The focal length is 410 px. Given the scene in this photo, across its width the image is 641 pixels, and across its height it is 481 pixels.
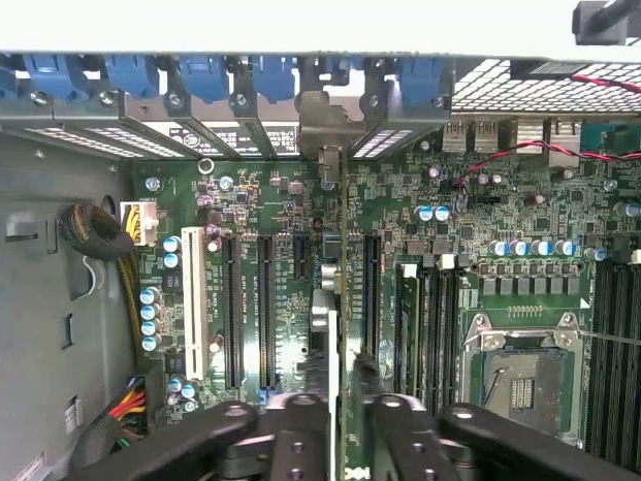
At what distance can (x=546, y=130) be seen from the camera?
21.1 cm

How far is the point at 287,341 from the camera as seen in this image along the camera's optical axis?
0.241 m

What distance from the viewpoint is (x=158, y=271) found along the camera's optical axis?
234 mm

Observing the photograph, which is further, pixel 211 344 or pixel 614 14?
pixel 211 344

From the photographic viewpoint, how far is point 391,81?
0.123 metres

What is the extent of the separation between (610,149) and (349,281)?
0.173 m

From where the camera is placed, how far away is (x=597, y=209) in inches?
9.59

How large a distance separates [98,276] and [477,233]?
206 millimetres

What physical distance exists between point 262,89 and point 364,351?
0.171 m

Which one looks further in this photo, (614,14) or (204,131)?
(204,131)

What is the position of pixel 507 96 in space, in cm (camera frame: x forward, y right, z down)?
(17.4, 8.0, -6.2)

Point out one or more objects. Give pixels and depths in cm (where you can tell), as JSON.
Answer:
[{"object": "motherboard", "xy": [279, 210], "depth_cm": 23.5}, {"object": "gpu", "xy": [343, 300]}]

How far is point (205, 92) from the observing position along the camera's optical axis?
0.382 feet

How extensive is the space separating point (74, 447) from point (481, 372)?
22.0 centimetres

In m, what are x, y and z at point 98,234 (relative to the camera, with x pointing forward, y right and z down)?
(0.180, -0.099, -0.003)

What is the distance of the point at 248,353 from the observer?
239 mm

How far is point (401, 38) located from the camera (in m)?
0.085

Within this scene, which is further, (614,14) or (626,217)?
(626,217)
